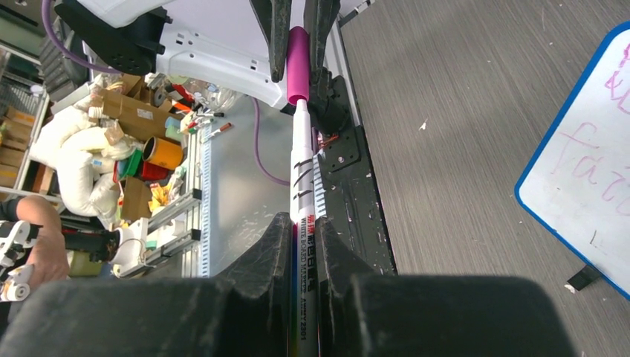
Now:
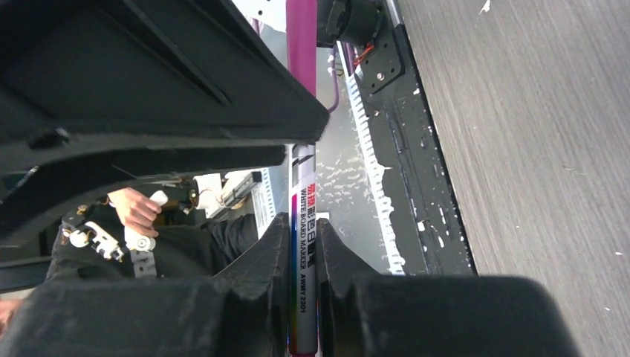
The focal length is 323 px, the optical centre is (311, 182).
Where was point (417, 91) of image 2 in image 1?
[369, 175]
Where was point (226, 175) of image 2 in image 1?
[155, 232]
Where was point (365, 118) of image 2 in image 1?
[322, 191]
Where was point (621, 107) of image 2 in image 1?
[504, 201]
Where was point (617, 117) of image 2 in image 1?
[502, 208]
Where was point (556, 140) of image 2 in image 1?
[468, 220]
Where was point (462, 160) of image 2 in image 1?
[401, 230]
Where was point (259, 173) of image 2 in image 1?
[199, 231]
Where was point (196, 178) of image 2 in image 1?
[119, 229]
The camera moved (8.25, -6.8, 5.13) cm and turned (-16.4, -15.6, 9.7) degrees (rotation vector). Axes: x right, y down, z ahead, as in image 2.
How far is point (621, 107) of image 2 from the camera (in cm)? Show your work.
In image 1: (504, 201)
Lens distortion: small
Without the rotation = (504, 201) rotated by (16.4, 15.6, -9.7) degrees = (656, 47)
Parallax in y = 47 − 107 = -60 px
Pixels from centre = 47 − 182 = -135 px
Depth = (focal length × move down − pixels from centre × move ahead) / parallax = (323 × (-6.8) − (-135) × 5.13) / (-60) = (-2196.4 − (-692.55)) / (-60) = -1503.85 / (-60) = 25.1 cm
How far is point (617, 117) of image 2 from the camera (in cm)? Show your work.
In image 1: (502, 208)
Lens distortion: small
Without the rotation = (502, 208) rotated by (16.4, 15.6, -9.7) degrees = (653, 57)
Parallax in y = 57 − 117 = -60 px
Pixels from centre = 57 − 182 = -125 px
Depth = (focal length × move down − pixels from centre × move ahead) / parallax = (323 × (-6.8) − (-125) × 5.13) / (-60) = (-2196.4 − (-641.25)) / (-60) = -1555.15 / (-60) = 25.9 cm
